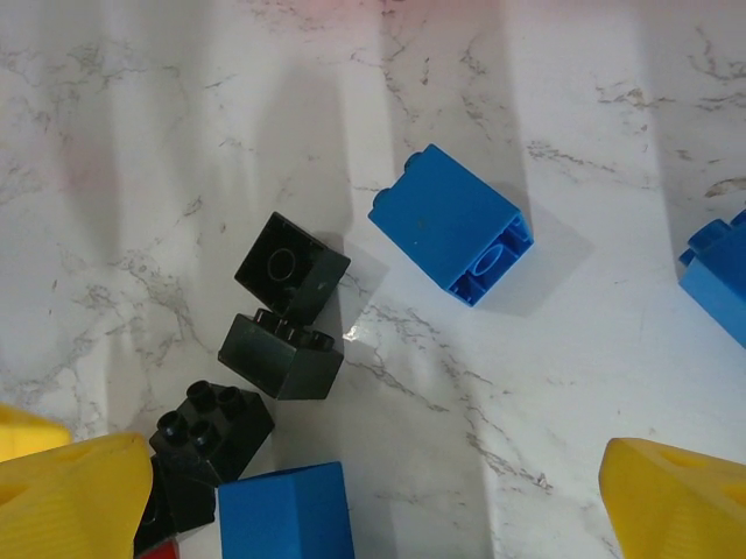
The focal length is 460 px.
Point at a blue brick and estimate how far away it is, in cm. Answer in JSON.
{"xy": [713, 280], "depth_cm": 10.8}
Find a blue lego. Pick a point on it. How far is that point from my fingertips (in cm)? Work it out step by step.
Where the fingertips would meet: at (375, 460), depth ≈ 9.3 cm
Blue lego: at (451, 224), depth ≈ 13.8 cm
Ahead = object depth - fingertip depth = 13.8 - 9.3 = 4.5 cm
Right of the fingertips ≈ 2.3 cm
Down from the fingertips ≈ -5.4 cm
Straight-line distance = sqrt(ahead^2 + right^2 + down^2) = sqrt(4.5^2 + 2.3^2 + (-5.4)^2) = 7.4 cm
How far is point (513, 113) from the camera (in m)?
0.17
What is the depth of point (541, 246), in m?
0.16
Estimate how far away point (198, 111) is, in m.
0.25
